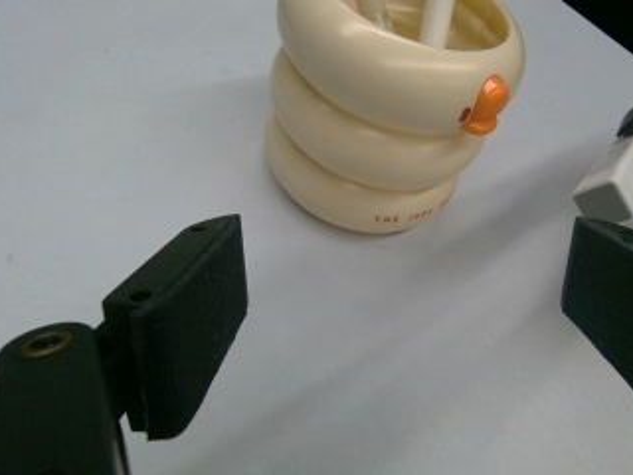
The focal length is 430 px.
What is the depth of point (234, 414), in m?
0.153
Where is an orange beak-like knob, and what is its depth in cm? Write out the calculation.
Position in the image: (477, 119)
Opposite edges: (471, 131), (505, 83)
Size in the image = √((505 − 471)² + (131 − 83)²) = 59 px
True size ≈ 2.1 cm
Distance from the camera = focal length × true size ÷ size in the image = 430 × 2.1 ÷ 59 = 15.3 cm
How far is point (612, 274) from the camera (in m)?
0.088
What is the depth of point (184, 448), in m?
0.143
